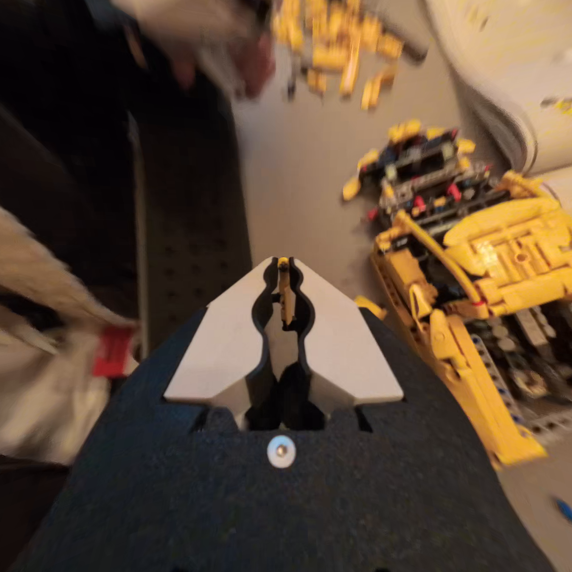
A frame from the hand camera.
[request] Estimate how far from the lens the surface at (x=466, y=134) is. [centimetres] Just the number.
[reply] 22.9
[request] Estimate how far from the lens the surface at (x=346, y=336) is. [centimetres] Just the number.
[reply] 8.2
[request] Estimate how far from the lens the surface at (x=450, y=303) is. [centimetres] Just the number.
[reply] 16.9
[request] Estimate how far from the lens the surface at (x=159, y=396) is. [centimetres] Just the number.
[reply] 6.4
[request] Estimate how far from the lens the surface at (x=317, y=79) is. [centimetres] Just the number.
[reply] 25.7
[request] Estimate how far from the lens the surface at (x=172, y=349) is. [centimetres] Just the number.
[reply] 7.8
